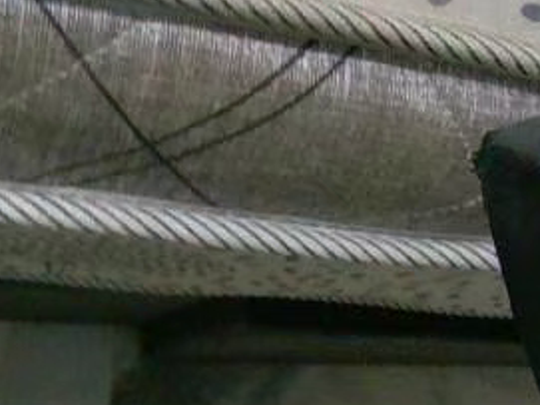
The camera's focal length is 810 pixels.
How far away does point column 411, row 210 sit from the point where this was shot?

9.7 inches

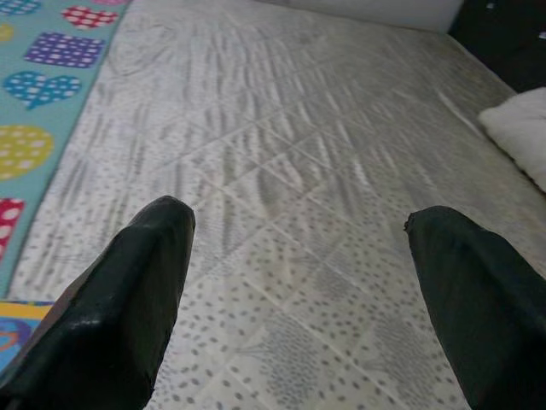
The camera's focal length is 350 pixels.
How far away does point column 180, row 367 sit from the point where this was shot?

14.7 inches

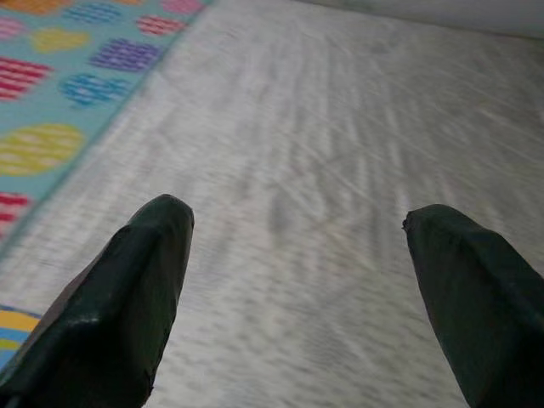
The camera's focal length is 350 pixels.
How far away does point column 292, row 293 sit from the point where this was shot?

16.7 inches

